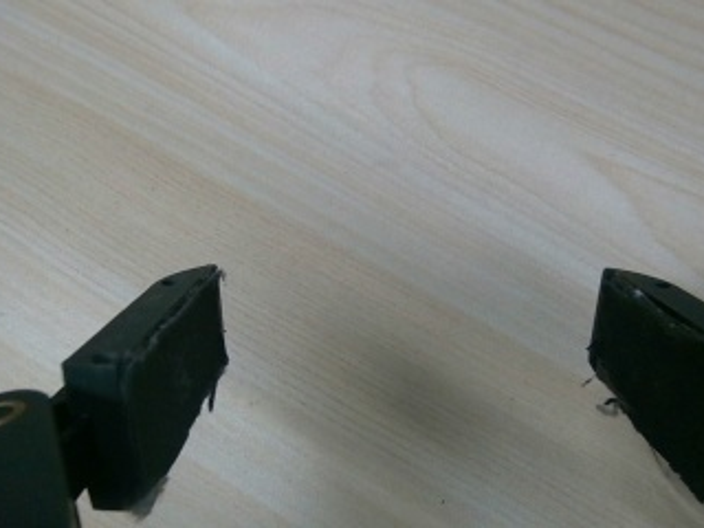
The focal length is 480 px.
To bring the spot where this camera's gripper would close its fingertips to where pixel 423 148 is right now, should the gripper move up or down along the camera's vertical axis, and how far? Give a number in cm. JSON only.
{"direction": "up", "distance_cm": 4.7}

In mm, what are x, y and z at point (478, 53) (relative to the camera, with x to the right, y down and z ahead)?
(46, -77, 173)

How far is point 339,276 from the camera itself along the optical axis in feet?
0.52

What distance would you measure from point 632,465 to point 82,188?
0.20 m

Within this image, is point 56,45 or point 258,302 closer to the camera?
point 258,302

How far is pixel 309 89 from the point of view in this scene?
0.566 ft

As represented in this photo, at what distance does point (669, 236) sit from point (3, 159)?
23.2cm

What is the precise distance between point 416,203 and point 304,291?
0.158ft

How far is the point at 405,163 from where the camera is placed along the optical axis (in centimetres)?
16.6

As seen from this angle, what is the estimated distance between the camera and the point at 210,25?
0.588 ft

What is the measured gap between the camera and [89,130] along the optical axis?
17.2cm

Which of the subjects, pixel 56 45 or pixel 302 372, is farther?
pixel 56 45

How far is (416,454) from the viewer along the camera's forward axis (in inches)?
5.76

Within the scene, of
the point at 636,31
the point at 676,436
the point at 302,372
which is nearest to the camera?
the point at 676,436

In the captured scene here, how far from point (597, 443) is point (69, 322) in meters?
0.17

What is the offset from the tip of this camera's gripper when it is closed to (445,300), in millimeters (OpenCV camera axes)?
(18, 5, 43)

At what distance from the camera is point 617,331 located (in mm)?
85

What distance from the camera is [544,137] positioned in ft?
0.54

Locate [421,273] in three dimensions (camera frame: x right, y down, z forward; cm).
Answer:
(2.3, 0.3, 15.8)

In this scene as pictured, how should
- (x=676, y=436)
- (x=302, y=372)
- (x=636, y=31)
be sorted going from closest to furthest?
(x=676, y=436), (x=302, y=372), (x=636, y=31)

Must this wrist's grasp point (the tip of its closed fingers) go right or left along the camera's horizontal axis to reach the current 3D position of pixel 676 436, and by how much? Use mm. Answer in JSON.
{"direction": "right", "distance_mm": 38}

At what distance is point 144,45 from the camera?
0.18 meters

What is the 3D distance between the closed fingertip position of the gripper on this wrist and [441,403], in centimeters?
5.5

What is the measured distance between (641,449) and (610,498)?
0.02m

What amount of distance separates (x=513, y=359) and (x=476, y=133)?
0.258 ft

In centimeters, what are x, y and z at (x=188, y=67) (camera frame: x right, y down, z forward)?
(-6.0, -7.2, 17.6)
